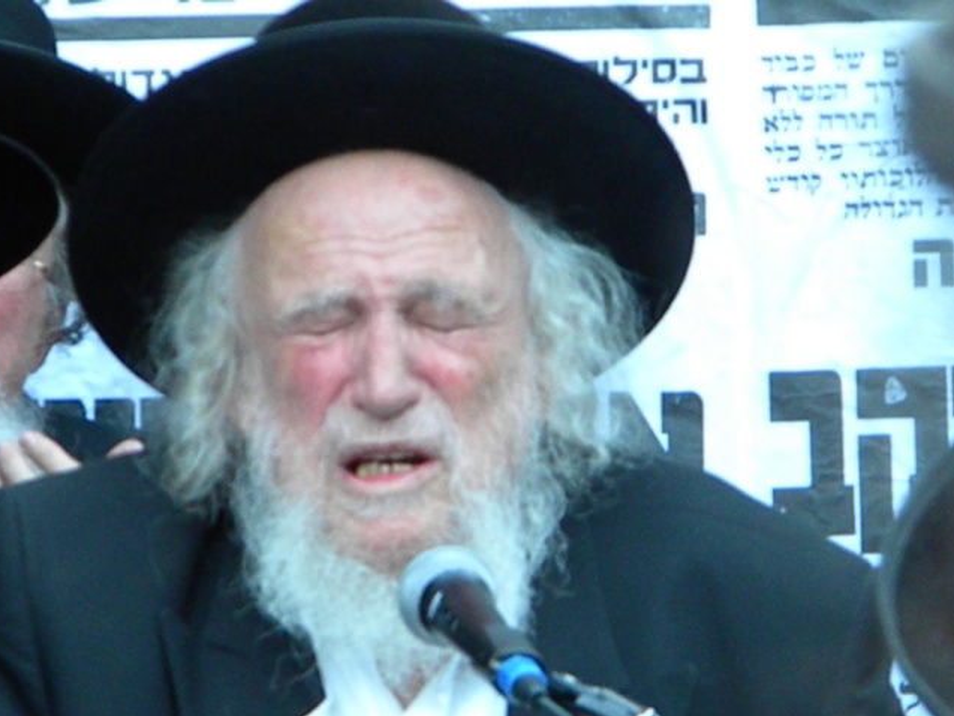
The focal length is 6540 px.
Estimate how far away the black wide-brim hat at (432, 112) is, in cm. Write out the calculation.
Endpoints: (68, 242), (689, 178)
Actual size ≈ 34.5 cm
Size in pixels = √((689 − 68)² + (242 − 178)²) = 624 px
Depth = focal length × actual size ÷ size in pixels = 6540 × 34.5 ÷ 624 = 361.6 cm
